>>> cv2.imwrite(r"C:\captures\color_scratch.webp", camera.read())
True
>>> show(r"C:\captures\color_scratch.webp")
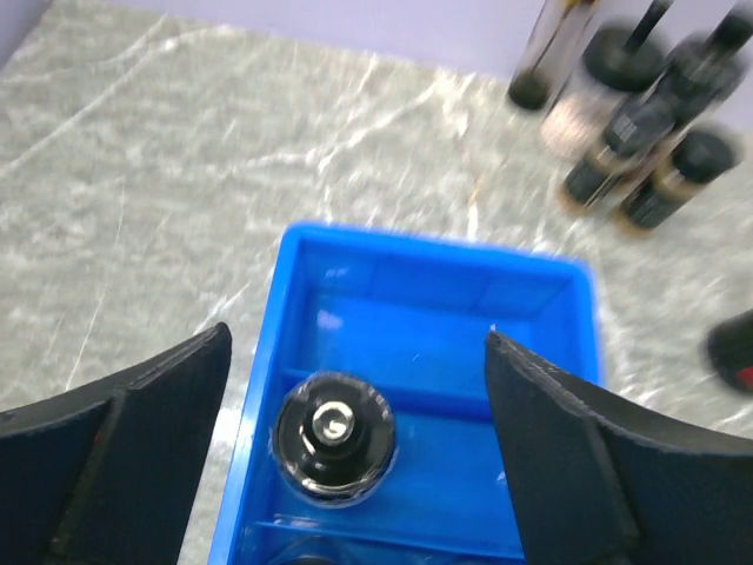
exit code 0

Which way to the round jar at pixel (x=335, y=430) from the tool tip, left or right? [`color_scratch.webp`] left
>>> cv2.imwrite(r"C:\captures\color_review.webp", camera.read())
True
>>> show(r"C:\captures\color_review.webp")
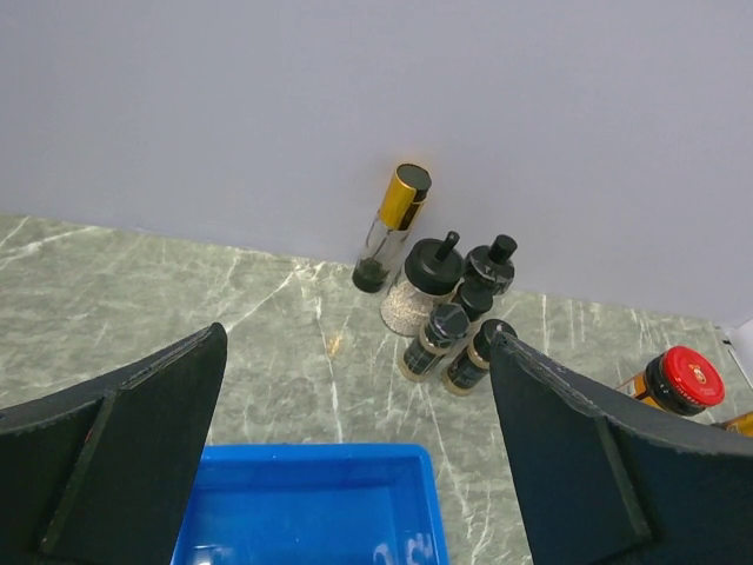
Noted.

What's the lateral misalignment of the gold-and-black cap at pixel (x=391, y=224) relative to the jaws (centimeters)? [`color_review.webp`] right: 2.0
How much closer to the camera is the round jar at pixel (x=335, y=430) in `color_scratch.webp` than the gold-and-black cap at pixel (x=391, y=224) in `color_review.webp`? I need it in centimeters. 29.1
